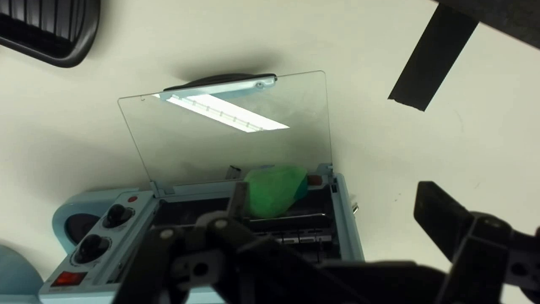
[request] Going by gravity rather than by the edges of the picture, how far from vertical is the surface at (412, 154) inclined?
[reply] 90 deg
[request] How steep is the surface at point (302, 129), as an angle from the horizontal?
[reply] 0 deg
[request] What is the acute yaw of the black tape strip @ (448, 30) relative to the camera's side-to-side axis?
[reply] 72 deg
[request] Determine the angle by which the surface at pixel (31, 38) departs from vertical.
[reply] 29 deg
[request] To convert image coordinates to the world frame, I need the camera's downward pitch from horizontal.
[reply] 61 deg
